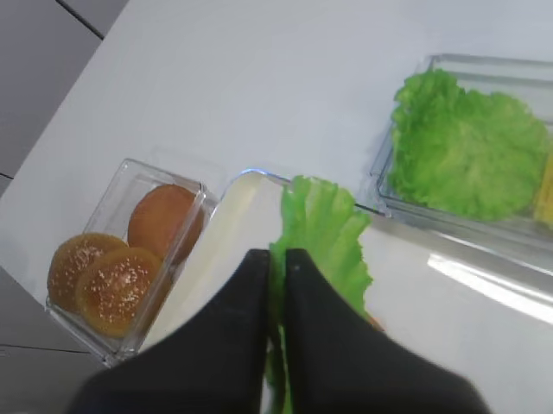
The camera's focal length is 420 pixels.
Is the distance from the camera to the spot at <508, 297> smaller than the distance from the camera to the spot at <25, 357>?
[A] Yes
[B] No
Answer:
A
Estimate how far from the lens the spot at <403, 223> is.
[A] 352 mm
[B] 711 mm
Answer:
A
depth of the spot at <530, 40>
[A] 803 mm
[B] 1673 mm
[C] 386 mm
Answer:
C
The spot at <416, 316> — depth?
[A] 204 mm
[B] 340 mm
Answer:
B
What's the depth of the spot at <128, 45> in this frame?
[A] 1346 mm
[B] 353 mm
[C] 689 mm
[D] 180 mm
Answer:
C
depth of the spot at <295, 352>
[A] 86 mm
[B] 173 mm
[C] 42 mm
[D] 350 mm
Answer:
A
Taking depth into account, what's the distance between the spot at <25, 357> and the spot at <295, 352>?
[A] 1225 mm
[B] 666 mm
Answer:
A
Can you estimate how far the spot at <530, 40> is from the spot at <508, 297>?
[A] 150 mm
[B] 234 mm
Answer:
B
